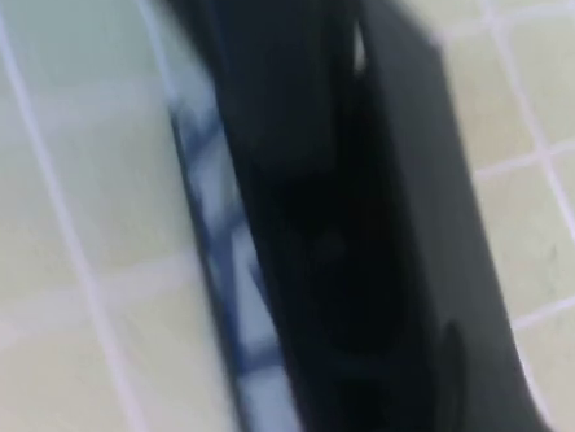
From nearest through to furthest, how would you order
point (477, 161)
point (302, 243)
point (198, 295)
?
1. point (302, 243)
2. point (198, 295)
3. point (477, 161)

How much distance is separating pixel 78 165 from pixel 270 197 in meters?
0.065

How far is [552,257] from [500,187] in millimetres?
29

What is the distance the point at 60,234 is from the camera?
0.210 metres

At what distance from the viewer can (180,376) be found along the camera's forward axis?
0.694 ft

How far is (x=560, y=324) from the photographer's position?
0.256 m

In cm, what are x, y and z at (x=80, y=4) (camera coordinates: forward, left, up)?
(23.8, 6.2, 6.3)

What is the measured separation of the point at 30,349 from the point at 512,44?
20.5cm

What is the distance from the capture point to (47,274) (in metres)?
0.206

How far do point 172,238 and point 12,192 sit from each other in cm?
4.4

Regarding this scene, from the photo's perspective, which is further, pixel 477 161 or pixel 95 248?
pixel 477 161

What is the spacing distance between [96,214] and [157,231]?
17mm

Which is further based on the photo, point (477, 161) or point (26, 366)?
point (477, 161)

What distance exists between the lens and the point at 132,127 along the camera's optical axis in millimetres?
231

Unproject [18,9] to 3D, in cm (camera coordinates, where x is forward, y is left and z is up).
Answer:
(23.1, 7.8, 6.0)

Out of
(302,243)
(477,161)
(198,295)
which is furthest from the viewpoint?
(477,161)

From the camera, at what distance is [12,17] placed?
0.754ft

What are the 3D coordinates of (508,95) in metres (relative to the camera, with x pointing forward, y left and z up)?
(0.287, -0.080, 0.043)

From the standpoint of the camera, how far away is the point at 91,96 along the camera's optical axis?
0.231 metres

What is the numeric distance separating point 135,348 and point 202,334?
1.9 cm

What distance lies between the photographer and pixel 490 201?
0.261 meters

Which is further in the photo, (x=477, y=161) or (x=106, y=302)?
(x=477, y=161)

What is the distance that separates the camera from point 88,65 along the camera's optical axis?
23.4 cm
